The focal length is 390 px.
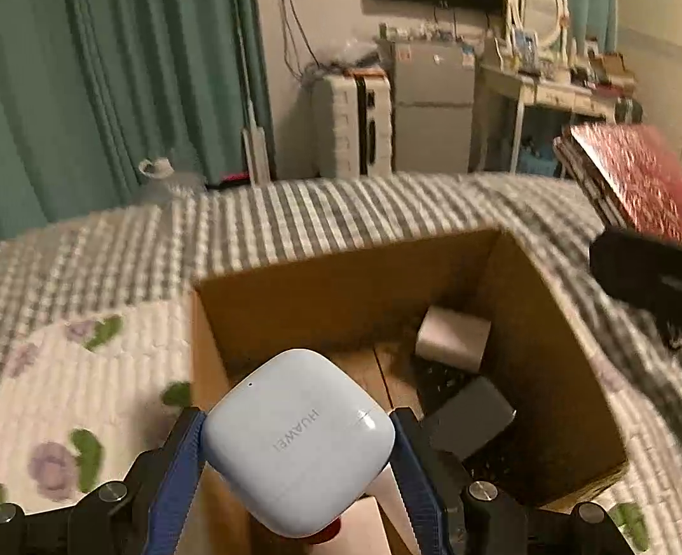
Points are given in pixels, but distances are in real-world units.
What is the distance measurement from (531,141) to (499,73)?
0.492 meters

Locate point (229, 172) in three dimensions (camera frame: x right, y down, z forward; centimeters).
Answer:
(-60.7, -59.5, 207.7)

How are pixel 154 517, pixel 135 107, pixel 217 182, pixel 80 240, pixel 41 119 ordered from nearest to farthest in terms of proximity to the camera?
1. pixel 154 517
2. pixel 80 240
3. pixel 41 119
4. pixel 135 107
5. pixel 217 182

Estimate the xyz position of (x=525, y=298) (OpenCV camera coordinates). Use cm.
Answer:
(12.9, 1.2, 25.1)

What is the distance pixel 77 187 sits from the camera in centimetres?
142.6

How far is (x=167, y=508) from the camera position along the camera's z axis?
0.066 metres

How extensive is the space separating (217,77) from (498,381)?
2006 mm

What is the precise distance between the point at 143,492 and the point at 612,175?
138 millimetres

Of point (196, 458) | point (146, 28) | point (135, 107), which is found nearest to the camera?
point (196, 458)

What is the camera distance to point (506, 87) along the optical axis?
1665 mm

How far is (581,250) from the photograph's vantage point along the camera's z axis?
1.254 feet

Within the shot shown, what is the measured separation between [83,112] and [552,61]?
2.441 meters

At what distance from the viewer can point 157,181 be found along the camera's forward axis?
1326 millimetres

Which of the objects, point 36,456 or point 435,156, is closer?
point 36,456

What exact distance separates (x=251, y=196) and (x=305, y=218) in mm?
91

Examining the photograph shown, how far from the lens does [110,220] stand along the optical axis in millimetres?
441

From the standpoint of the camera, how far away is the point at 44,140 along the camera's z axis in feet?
3.762

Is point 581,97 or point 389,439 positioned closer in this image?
point 389,439

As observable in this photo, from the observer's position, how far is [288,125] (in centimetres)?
196.2

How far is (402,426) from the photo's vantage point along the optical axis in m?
0.099

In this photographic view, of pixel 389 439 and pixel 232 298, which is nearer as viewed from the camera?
pixel 389 439

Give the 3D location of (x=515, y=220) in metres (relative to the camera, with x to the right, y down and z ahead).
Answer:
(0.215, -0.073, 0.445)

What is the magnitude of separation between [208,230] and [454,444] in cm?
34.1
